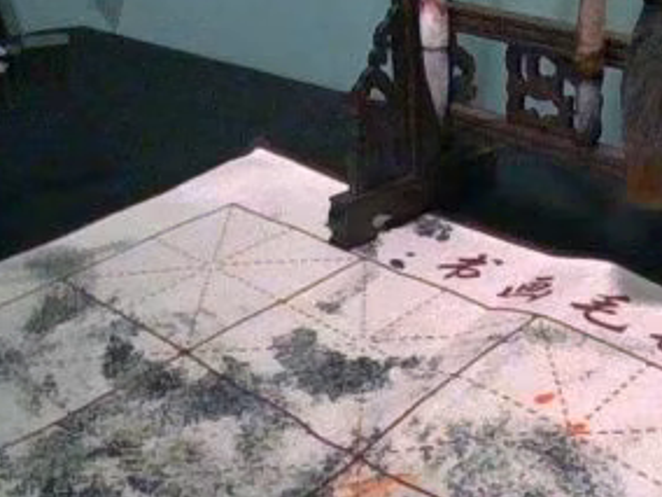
(1) From this vantage point, how far off is point (x=474, y=292), in centimetres? Return JSON.
Solution: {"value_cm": 38.1}
(2) From this vantage point, how far off is point (x=171, y=374), in centimetres? Return JSON.
Solution: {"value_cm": 35.5}
(3) From this vantage point, how far off is point (x=269, y=99), in centimetres? Return JSON.
Solution: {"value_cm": 64.2}
(4) From this vantage point, how far off is point (x=427, y=5), in centimetres? Return JSON.
Solution: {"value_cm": 38.4}
